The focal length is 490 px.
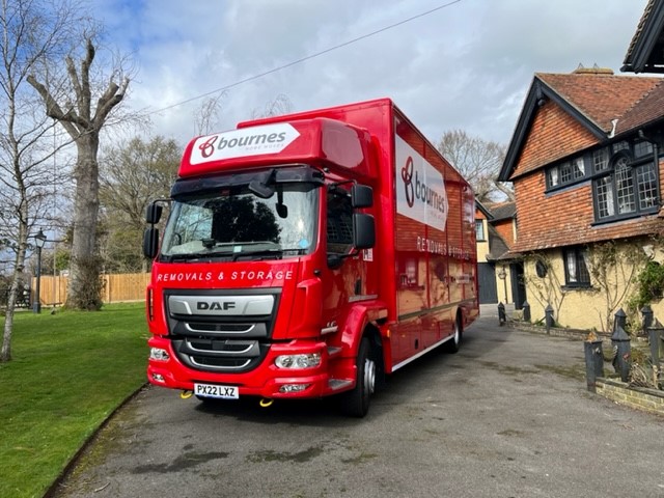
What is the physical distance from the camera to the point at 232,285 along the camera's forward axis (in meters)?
4.80

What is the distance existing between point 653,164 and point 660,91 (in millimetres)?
2287

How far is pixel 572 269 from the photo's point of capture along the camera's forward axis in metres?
15.0

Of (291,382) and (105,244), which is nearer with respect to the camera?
(291,382)

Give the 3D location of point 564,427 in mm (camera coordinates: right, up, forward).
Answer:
(2523, -1938, 5332)

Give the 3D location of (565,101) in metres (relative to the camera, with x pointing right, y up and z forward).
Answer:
(6.74, 4.26, 14.19)

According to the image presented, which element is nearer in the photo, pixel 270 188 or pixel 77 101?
pixel 270 188

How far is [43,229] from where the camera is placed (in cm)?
890

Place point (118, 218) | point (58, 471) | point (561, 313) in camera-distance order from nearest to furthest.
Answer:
1. point (58, 471)
2. point (561, 313)
3. point (118, 218)

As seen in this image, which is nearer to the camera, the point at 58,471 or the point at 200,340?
the point at 58,471

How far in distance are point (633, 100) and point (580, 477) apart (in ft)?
46.8

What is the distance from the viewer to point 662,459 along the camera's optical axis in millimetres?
4422

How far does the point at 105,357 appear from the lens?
9.35 meters

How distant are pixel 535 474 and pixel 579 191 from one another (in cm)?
1219

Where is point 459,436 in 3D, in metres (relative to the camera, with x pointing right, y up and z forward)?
(1.30, -1.92, 5.04)

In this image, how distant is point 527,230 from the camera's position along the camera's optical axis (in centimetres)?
1705

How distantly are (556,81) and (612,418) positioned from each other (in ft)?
42.0

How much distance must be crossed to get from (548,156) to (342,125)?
12.0 m

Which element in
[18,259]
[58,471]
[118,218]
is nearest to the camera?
[58,471]

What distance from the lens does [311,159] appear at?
511 centimetres

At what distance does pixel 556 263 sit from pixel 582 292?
4.86ft

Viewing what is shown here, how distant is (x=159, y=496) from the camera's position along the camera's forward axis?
372 cm

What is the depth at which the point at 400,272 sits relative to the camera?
646cm
